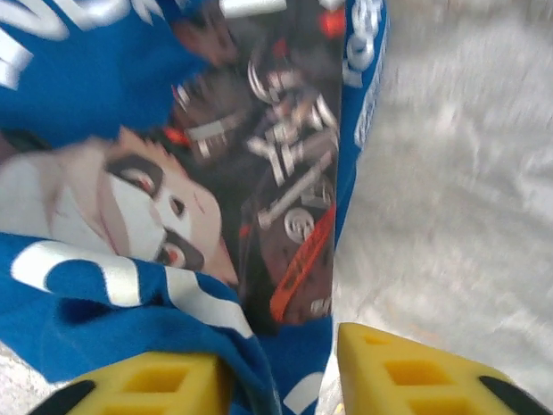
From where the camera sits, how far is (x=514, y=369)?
0.186m

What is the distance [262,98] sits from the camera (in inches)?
5.65

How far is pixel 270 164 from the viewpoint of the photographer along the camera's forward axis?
0.445 feet

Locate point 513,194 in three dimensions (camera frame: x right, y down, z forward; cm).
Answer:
(13.0, -0.7, 18.8)

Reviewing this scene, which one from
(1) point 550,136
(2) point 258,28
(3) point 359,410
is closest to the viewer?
(3) point 359,410

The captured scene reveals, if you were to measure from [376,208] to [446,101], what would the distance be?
2.80 inches

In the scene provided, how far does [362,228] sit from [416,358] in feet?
0.418

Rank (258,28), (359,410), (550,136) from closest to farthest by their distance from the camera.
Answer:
(359,410) < (258,28) < (550,136)

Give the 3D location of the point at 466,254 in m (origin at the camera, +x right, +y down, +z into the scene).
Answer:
(0.105, 0.026, 0.189)

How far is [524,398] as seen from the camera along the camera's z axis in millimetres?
56

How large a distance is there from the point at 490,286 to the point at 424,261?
0.125 ft

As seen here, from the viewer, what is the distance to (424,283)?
0.627 feet

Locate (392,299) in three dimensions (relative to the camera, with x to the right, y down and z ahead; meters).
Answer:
(0.065, 0.051, 0.193)

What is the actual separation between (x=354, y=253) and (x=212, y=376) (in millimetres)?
137

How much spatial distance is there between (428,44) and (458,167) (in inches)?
2.80

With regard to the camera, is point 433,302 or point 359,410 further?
point 433,302

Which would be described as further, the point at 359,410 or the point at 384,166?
the point at 384,166

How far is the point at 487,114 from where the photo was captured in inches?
7.47

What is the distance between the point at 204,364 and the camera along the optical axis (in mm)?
70

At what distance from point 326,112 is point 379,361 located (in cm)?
9.7

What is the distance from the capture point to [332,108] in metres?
0.138

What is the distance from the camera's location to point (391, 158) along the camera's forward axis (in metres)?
0.194

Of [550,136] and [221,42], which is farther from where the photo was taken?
[550,136]
